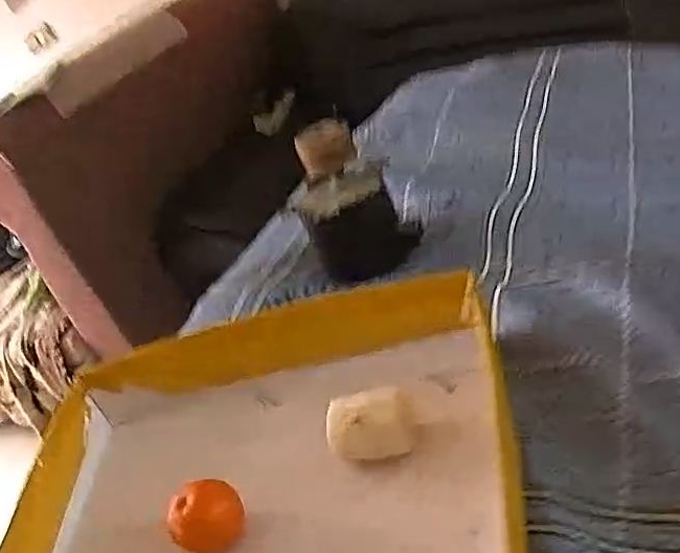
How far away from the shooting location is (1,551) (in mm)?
252

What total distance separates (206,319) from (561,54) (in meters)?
0.419

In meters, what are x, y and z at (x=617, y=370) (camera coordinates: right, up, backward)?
(0.119, -0.034, -0.257)

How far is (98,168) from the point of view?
1.278 m

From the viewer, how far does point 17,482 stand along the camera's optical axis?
1.789 m

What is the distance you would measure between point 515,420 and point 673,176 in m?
0.220

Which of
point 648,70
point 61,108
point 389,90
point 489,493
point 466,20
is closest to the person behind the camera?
point 489,493

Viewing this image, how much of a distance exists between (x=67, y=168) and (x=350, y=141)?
100.4 cm

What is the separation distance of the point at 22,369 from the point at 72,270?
570 mm

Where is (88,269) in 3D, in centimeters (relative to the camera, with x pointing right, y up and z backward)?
(-51.8, 3.4, -127.7)

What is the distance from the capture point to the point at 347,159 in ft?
1.289

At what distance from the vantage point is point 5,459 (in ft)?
6.319

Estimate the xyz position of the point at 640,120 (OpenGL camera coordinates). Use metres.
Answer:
(0.220, 0.129, -0.438)

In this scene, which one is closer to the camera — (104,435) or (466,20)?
(104,435)

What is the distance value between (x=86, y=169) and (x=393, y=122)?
88.8cm

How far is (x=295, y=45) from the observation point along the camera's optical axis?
5.437 feet

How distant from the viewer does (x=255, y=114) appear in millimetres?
1586

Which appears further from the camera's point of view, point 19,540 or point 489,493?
point 19,540

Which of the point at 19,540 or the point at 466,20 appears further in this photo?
the point at 466,20

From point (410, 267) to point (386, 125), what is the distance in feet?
0.737

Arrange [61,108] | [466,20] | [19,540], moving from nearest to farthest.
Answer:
[19,540]
[61,108]
[466,20]

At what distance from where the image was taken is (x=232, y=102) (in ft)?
5.187

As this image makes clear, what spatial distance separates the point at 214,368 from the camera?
13.31 inches
